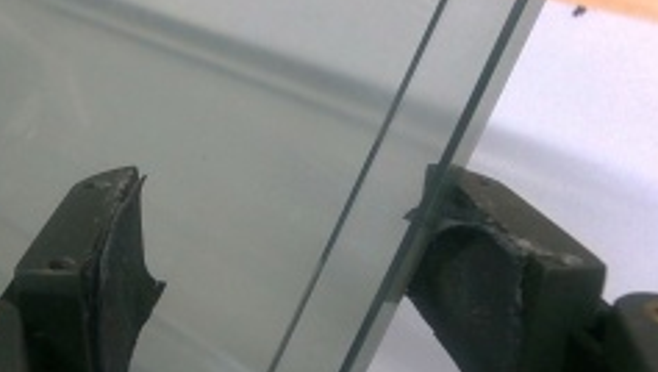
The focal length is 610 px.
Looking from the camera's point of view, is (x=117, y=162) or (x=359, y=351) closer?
(x=359, y=351)

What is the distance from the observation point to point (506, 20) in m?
0.168

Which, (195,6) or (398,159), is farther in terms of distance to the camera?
(195,6)

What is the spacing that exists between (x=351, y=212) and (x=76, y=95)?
0.323ft

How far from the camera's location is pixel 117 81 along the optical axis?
0.181 m

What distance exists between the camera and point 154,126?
17.1 cm

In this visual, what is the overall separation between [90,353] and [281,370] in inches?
2.32

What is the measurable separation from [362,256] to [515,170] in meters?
0.044

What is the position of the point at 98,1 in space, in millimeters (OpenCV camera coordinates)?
(-78, -63, 199)

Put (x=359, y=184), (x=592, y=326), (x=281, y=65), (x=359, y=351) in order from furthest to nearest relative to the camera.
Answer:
1. (x=281, y=65)
2. (x=359, y=184)
3. (x=359, y=351)
4. (x=592, y=326)

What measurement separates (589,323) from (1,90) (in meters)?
0.184

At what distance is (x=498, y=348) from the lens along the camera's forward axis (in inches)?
3.20

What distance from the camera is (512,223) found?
86mm

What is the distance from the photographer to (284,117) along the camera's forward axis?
166 mm

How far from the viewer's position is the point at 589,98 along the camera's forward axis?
0.157 m

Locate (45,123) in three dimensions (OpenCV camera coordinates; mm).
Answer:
(-88, -20, 179)

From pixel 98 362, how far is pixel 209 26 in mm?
135

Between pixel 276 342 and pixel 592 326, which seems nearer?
pixel 592 326

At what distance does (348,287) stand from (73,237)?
0.221 feet

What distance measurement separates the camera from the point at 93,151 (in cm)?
17.0

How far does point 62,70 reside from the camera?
188 mm

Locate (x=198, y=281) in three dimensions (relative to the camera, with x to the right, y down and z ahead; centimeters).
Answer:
(-3.1, 2.3, 14.1)

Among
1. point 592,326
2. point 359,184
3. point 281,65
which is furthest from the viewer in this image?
point 281,65
